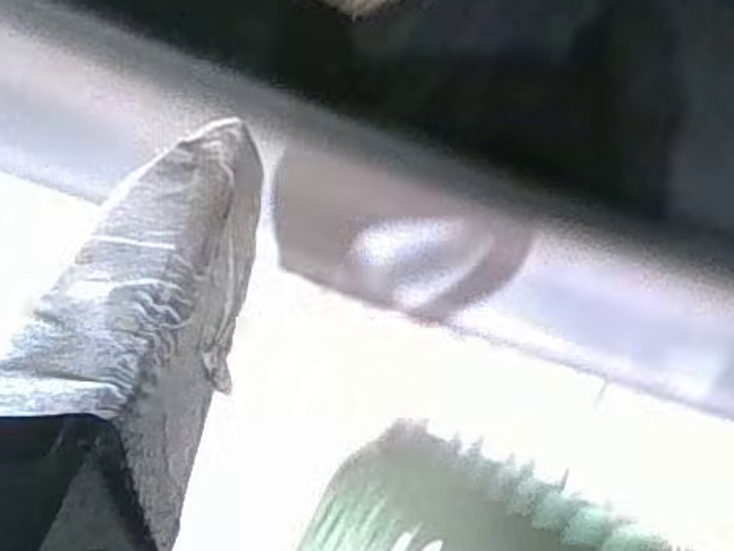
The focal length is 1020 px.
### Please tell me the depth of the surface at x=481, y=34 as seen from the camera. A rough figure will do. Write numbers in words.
Twenty-two centimetres

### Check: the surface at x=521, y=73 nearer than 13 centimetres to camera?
No

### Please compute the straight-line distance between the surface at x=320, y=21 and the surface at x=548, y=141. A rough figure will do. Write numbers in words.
Six centimetres

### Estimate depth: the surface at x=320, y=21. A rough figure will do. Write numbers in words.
Twenty-one centimetres

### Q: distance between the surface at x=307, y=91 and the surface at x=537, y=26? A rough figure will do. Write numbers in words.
Five centimetres

